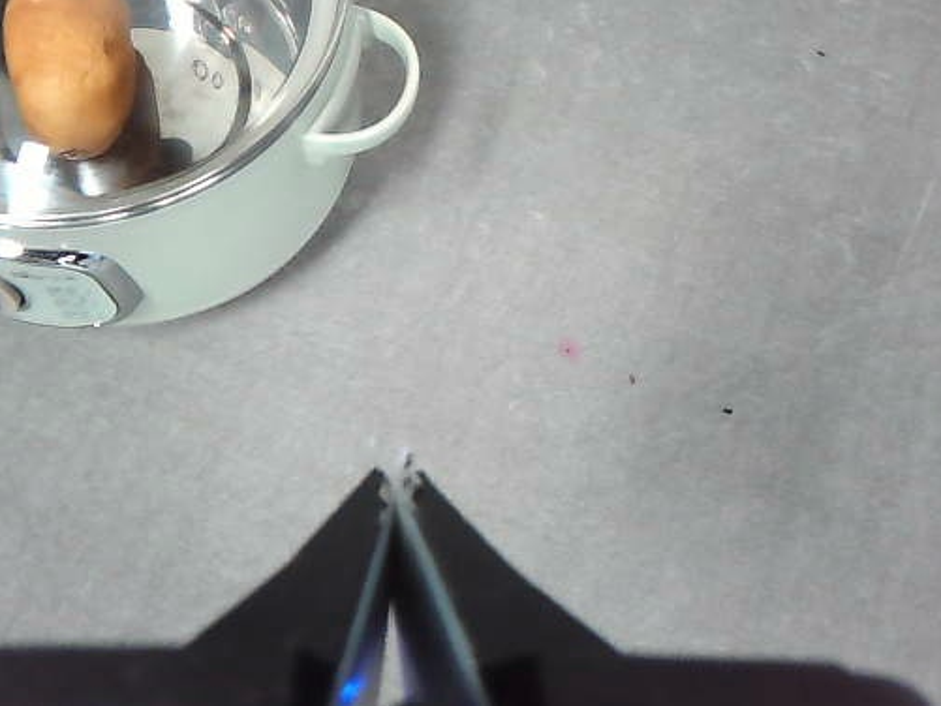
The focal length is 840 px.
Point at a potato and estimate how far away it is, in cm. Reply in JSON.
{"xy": [70, 53], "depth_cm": 38.0}
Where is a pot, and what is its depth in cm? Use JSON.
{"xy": [228, 166], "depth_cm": 33.6}
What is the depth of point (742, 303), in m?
0.479
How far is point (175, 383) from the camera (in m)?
0.447
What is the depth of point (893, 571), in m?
0.437
